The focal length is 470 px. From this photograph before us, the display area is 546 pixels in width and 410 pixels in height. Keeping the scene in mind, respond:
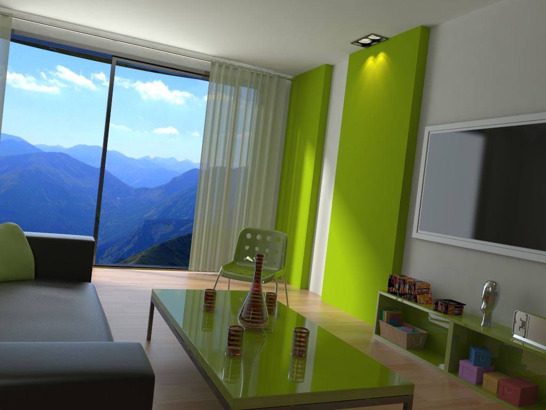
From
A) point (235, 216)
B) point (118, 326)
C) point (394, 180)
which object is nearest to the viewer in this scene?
point (118, 326)

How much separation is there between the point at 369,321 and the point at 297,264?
1.52 meters

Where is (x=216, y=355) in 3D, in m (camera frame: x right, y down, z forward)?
(-0.24, 0.65, 2.05)

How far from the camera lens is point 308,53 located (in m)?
5.14

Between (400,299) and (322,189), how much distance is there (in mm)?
2083

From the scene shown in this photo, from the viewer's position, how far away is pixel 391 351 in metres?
3.56

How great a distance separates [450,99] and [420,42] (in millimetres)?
625

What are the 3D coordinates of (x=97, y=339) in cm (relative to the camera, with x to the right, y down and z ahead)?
(-77, 59, 206)

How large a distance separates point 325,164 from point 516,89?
2.51 m

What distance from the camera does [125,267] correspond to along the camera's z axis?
5572mm

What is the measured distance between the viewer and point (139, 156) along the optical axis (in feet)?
37.8

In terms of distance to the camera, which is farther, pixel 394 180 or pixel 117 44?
pixel 117 44

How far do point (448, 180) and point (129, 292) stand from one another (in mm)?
2996

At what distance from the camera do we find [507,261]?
315 cm

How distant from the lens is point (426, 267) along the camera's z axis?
3.83 m

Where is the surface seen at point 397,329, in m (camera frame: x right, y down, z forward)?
(0.96, 0.96, 3.65)

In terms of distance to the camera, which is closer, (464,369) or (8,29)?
(464,369)

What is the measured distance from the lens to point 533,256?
295 centimetres

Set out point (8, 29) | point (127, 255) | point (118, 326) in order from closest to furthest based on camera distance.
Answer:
point (118, 326) → point (8, 29) → point (127, 255)

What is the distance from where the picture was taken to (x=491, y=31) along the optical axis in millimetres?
3451

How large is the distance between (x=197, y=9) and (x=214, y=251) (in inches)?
112

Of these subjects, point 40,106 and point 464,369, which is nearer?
point 464,369

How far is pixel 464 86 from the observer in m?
3.64
